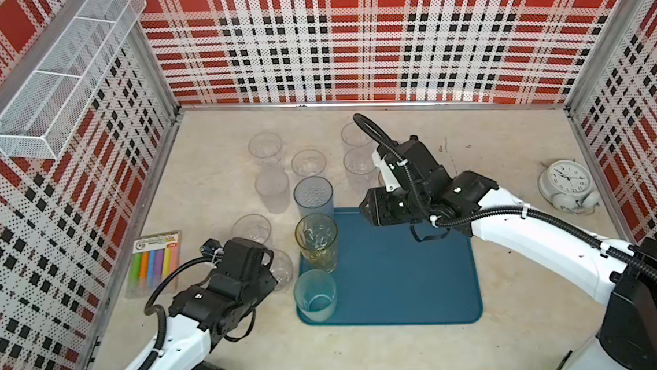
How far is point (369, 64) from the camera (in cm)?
118.6
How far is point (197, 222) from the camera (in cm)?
100.2
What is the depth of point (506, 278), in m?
0.907
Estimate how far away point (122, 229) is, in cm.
103.2
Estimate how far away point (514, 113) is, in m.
1.238
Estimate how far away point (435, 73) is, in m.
1.228
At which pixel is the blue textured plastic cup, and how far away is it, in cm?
(313, 194), 94.2 cm
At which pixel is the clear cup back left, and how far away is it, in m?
(307, 162), 1.081 m
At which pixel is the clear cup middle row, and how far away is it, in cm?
(308, 162), 108.2 cm
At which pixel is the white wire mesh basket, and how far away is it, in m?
(45, 112), 0.707 m
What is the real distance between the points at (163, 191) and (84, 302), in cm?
29.2
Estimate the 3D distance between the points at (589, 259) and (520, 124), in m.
0.763
